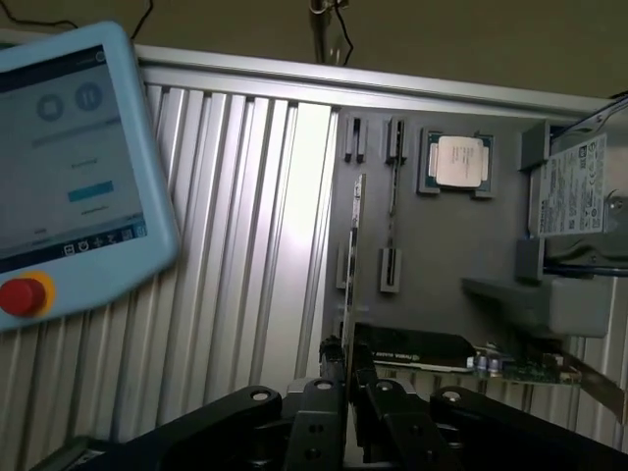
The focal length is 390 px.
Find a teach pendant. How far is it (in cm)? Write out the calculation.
Pixel: (70, 167)
Opposite edges: (33, 42), (95, 306)
Size in the image = √((95 − 33)² + (306 − 42)²) = 271 px
Physical size ≈ 22.6 cm
Depth = focal length × physical size / size in the image = 390 × 22.6 / 271 = 32.5 cm
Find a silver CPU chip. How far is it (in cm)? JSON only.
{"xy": [460, 161], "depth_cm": 31.9}
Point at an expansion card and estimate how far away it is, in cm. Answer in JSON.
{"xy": [421, 349], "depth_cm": 26.0}
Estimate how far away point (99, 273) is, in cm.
31.1
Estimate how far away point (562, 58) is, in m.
1.205
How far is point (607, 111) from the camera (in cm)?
23.8
